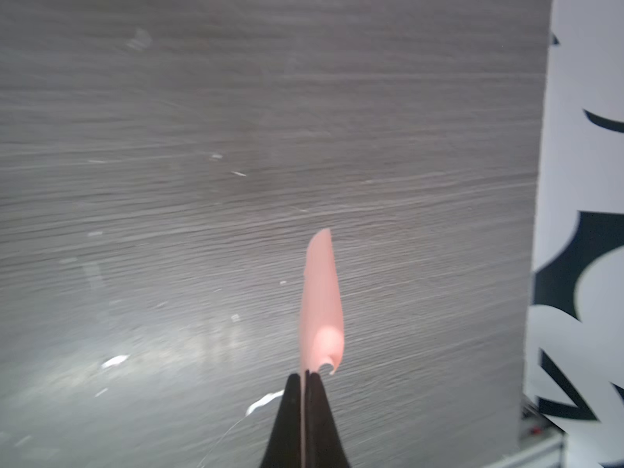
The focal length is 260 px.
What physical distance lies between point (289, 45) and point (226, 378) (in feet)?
0.77

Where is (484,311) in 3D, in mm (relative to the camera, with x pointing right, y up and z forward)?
(171, -73, 263)

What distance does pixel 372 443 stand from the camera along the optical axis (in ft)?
0.81

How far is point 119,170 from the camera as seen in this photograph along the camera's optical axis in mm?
165

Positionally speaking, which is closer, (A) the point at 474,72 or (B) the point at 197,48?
(B) the point at 197,48

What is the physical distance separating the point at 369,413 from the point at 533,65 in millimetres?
333

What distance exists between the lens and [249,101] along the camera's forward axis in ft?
0.59

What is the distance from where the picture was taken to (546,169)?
266 millimetres

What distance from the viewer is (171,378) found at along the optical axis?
0.19 meters

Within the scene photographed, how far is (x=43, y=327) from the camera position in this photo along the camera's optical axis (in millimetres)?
165

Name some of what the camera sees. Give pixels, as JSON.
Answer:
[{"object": "pink page", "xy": [322, 299]}]

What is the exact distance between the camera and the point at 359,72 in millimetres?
200

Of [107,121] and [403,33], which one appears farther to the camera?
[403,33]

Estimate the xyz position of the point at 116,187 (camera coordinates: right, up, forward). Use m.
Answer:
(-0.125, 0.027, 0.166)

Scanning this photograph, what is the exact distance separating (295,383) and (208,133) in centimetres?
15.6

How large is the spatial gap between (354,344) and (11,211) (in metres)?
0.25

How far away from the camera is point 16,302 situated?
0.522 ft
